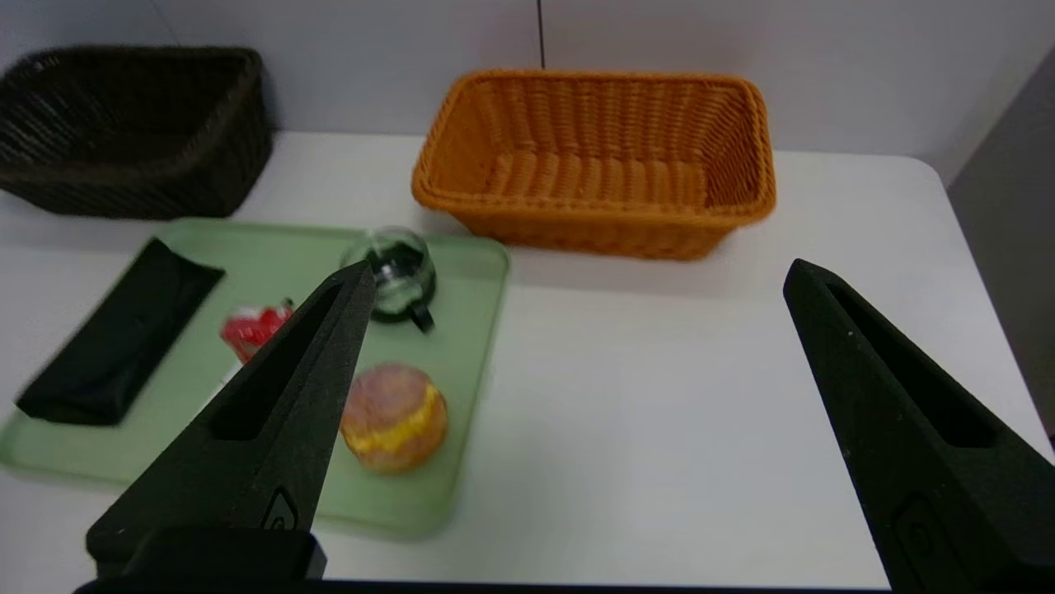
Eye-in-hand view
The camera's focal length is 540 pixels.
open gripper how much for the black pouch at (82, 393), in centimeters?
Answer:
6.9 cm
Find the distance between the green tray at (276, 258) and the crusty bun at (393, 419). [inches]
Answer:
10.0 in
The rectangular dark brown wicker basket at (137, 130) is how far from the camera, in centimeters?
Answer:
65.1 cm
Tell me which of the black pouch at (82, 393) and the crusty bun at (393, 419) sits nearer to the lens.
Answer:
the crusty bun
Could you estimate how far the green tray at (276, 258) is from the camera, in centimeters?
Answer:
51.6 cm
